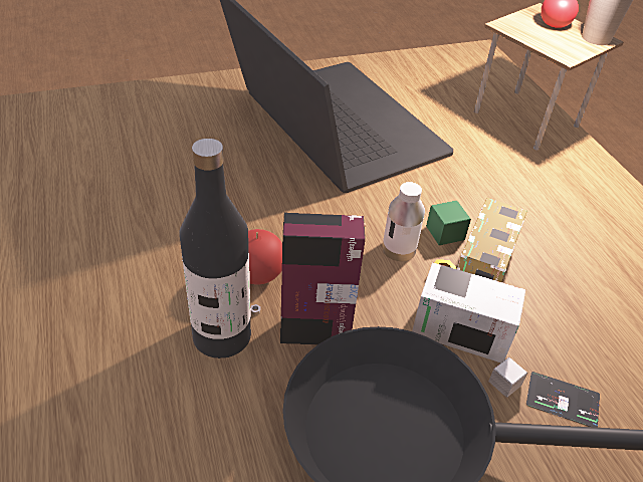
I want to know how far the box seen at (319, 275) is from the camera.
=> about 76.3 cm
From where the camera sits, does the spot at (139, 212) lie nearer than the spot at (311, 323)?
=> nope
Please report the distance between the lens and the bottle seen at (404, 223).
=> about 92.2 cm
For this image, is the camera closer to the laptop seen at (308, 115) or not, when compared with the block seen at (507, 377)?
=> nope
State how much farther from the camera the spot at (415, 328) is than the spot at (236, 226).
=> about 15.8 cm
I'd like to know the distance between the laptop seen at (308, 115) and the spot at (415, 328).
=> about 37.9 cm
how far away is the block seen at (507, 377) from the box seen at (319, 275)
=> about 26.5 cm
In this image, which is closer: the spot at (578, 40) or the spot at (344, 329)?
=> the spot at (344, 329)
